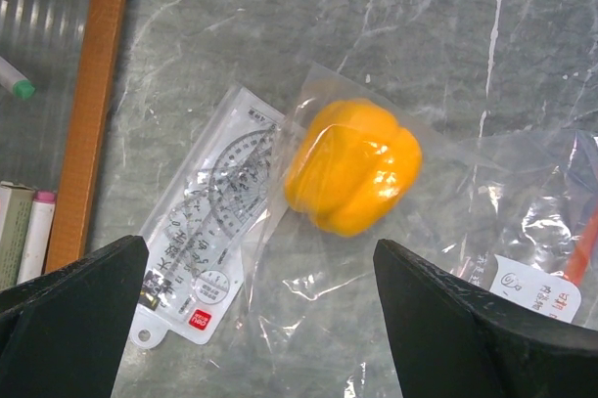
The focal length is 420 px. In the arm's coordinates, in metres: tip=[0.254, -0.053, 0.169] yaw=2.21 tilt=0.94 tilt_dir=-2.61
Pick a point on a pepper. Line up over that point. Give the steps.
Pepper: at (355, 163)
Where the gripper would land: (234, 229)
Offset right in the image ≈ 0.069 m
Offset up in the image ≈ 0.042 m
Image right, in the arm's axes = (cos(yaw), sin(yaw)) = (cos(2.21), sin(2.21)) = (-0.597, 0.803)
Image up, in the arm's axes = (-sin(yaw), cos(yaw)) = (-0.803, -0.597)
Move = offset right * image right + offset up * image up = 0.069 * (-0.597, 0.803) + 0.042 * (-0.803, -0.597) = (-0.075, 0.030) m
Goal = tip + move = (0.254, -0.053) + (-0.075, 0.030) = (0.179, -0.023) m
Distance to move = sqrt((-0.075)^2 + 0.030^2) = 0.081 m
Lined up before the move (within 0.02 m)? 0.081 >= 0.02, so no
